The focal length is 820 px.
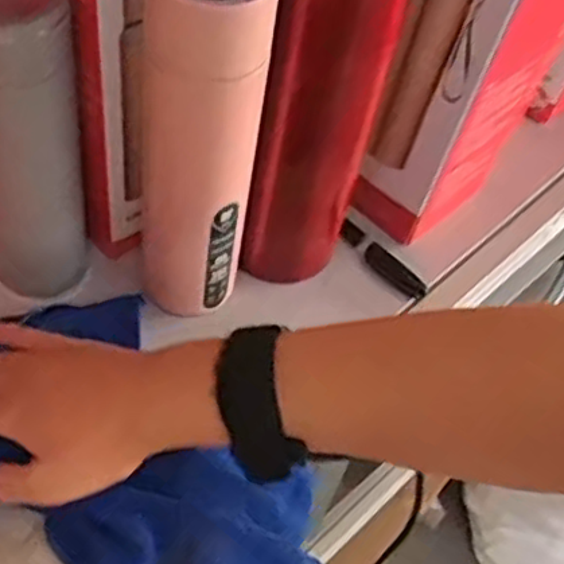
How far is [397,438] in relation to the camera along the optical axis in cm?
37.7

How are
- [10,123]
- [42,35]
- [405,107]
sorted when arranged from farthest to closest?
[405,107] > [10,123] > [42,35]

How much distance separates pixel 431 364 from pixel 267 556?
182 millimetres

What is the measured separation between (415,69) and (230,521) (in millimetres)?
296

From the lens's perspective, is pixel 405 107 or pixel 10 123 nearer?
pixel 10 123

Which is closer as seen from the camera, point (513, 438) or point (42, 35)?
point (513, 438)

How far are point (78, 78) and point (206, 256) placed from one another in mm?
129

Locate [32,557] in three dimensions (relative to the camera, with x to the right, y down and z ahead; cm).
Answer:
(-13.8, 15.4, 43.5)

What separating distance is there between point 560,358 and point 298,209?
251mm

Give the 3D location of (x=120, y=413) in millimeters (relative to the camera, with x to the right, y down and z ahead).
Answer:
(-82, 67, 405)

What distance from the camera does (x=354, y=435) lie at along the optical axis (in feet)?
1.26

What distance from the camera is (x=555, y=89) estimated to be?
0.70m

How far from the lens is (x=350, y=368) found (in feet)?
1.23

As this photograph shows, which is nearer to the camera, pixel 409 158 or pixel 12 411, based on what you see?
pixel 12 411

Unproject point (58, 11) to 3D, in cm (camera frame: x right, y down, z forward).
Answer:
(-11.3, -13.6, 40.9)

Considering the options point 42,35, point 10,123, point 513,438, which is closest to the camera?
point 513,438

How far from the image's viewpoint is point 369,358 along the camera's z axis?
372 millimetres

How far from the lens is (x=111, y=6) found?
1.356 feet

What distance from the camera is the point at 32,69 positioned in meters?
0.42

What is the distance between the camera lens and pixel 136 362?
0.42 m

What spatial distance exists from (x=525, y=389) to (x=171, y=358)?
17.2cm

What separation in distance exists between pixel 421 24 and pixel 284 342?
229mm

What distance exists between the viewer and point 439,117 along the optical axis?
54.5 cm
